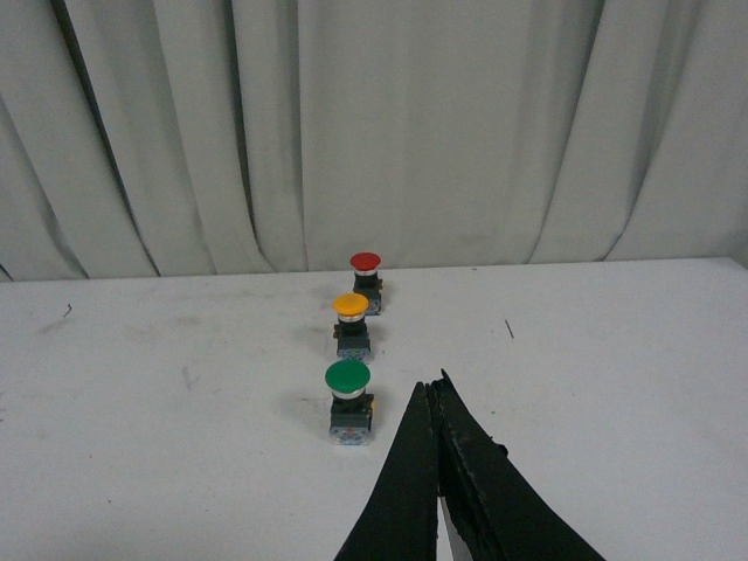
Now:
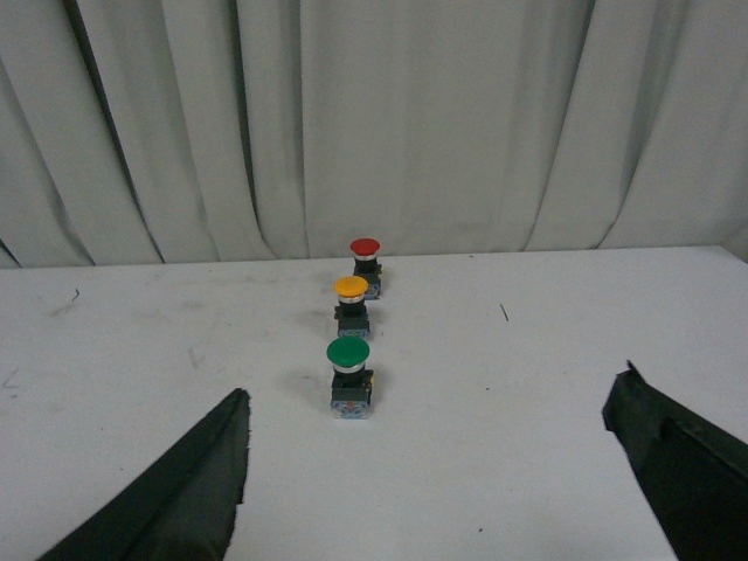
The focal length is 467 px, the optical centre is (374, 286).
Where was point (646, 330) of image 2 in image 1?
[657, 347]
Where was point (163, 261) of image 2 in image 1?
[158, 274]
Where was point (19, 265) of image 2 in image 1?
[11, 279]
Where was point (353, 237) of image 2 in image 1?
[353, 251]
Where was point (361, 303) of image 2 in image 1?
[362, 321]
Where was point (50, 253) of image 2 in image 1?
[42, 265]
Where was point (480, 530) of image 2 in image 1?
out of view
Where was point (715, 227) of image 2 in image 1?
[726, 238]
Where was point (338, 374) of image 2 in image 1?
[337, 400]
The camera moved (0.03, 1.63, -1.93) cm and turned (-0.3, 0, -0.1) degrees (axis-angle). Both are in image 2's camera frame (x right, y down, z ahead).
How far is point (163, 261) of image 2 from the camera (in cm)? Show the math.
In image 1: (158, 274)
Lens distortion: small
With the camera's turn undone = (158, 274) rotated by (0.3, 0, 0.1) degrees = (158, 271)
Disparity in y = 271 - 261 = 10 px
Pixels from centre = 271 - 286 = -15 px
Depth = (focal length * move down - pixels from centre * move ahead) / disparity = (467 * 1.63 - (-15) * (-1.93)) / 10 = (761.21 - 28.95) / 10 = 732.26 / 10 = 73.2 cm
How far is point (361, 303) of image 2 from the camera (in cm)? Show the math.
In image 1: (362, 321)
Lens distortion: small
With the camera's turn undone = (362, 321) rotated by (0.3, 0, 0.1) degrees = (362, 319)
Disparity in y = 319 - 303 = 16 px
Pixels from centre = 319 - 286 = 33 px
Depth = (focal length * move down - pixels from centre * move ahead) / disparity = (467 * 1.63 - 33 * (-1.93)) / 16 = (761.21 - (-63.69)) / 16 = 824.9 / 16 = 51.6 cm
